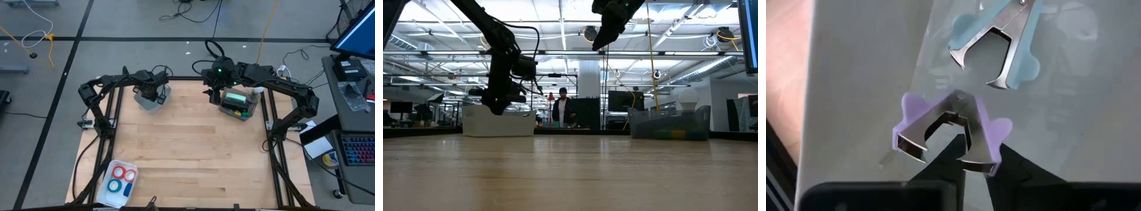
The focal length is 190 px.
Q1. What depth does the camera see the blue staple remover at (1012,25) at?
A1. 100 mm.

Q2. What depth does the camera see the surface at (978,46) at?
A2. 115 mm.

Q3. What depth does the camera see the purple staple remover at (941,117) at?
A3. 94 mm.

Q4. What depth does the camera see the surface at (845,185) at?
A4. 35 mm.

Q5. What depth does the camera see the surface at (983,125) at?
A5. 93 mm.

